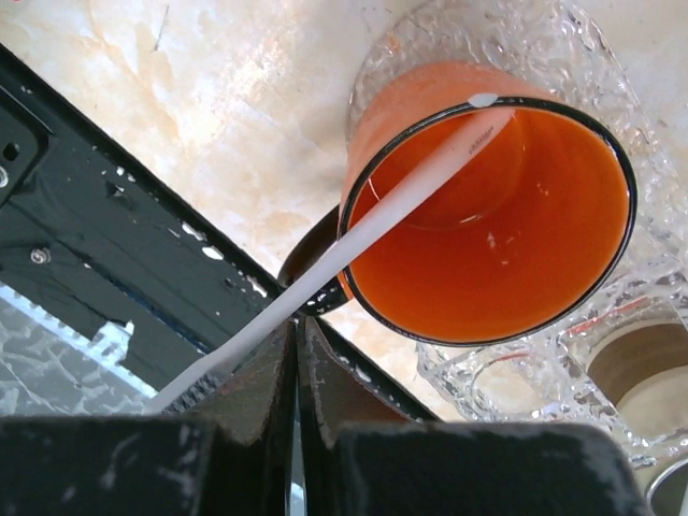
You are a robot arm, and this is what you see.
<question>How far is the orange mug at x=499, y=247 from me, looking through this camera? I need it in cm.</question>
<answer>19.1 cm</answer>
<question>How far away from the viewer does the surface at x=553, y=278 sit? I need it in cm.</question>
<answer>16.7 cm</answer>
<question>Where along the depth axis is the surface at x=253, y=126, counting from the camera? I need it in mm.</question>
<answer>220 mm</answer>
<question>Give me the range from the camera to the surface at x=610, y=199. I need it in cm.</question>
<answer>14.6 cm</answer>
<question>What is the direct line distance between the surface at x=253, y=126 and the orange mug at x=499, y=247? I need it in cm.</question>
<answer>12.4 cm</answer>
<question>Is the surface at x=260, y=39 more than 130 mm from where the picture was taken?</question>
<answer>yes</answer>
